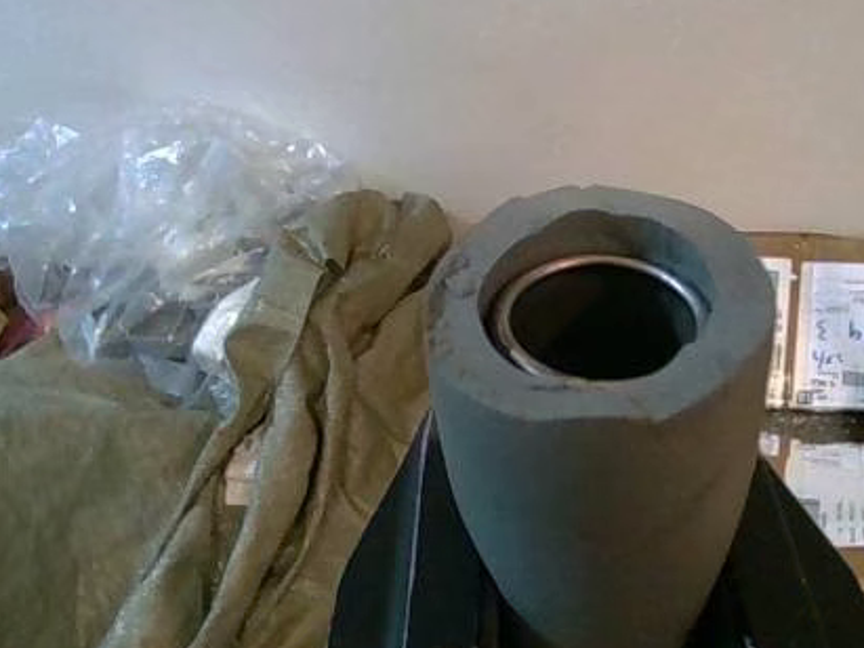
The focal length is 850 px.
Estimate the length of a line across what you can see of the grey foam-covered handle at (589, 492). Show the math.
Actual span ≈ 2.2 cm
Opposite edges: (455, 492), (745, 492)
Span in the image = 745 − 455 = 290 px
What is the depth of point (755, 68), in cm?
65.5
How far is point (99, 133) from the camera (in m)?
0.854
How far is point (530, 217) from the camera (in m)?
0.071
